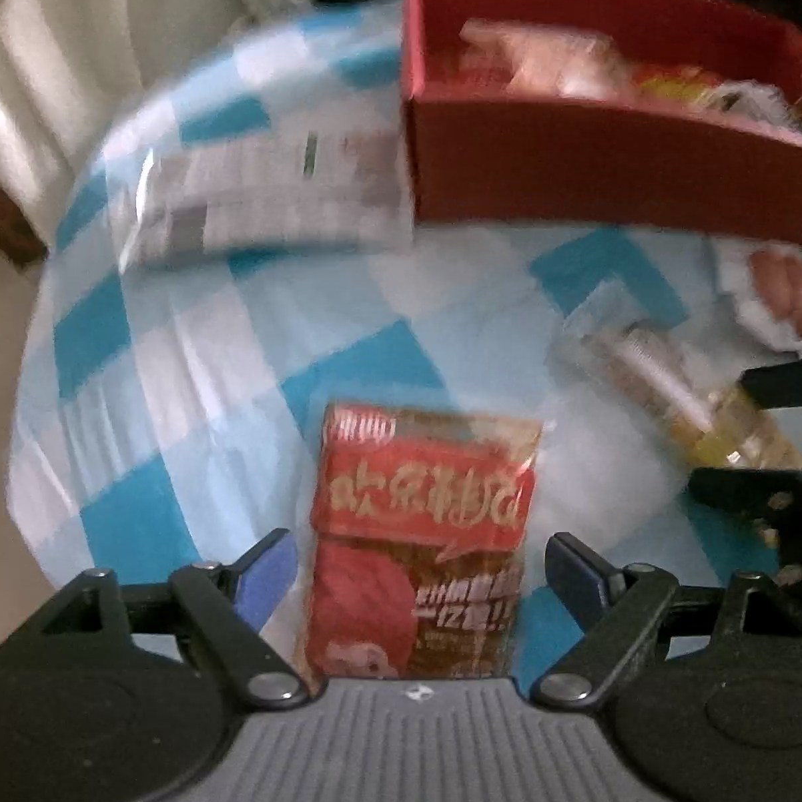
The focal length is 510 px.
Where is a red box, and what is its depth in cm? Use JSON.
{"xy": [490, 154], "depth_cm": 17.6}
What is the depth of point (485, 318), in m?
0.20
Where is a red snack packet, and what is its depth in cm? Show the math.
Pixel: (420, 512)
Endpoints: (318, 536), (521, 557)
Apparent size = √((521 − 318)² + (557 − 536)²) = 204 px
Actual size ≈ 6.4 cm
Depth = focal length × actual size / apparent size = 510 × 6.4 / 204 = 16.0 cm
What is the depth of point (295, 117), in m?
0.26
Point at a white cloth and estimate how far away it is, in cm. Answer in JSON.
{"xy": [119, 39], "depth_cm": 26.8}
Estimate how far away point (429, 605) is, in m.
0.15
